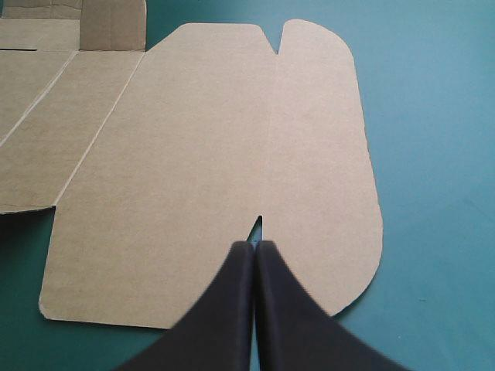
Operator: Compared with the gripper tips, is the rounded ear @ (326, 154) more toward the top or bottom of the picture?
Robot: Top
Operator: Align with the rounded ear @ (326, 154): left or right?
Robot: Right
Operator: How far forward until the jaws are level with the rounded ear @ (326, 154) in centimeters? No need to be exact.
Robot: Roughly 23cm
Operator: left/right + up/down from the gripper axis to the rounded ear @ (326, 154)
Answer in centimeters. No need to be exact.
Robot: 7cm right; 4cm down
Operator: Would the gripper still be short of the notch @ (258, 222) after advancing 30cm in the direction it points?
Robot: No
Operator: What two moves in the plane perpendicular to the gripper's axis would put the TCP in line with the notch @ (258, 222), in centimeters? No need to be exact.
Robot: 1cm right; 8cm down
